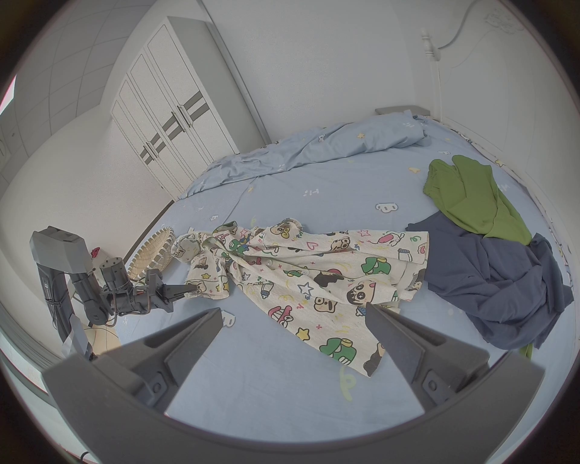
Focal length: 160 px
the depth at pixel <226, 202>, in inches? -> 26.7in
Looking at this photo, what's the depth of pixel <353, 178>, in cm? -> 45.8cm
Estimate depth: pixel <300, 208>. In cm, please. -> 44.5cm
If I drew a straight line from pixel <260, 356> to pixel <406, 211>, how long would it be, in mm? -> 412mm
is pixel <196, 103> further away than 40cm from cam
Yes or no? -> yes
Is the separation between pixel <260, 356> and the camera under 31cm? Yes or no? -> yes
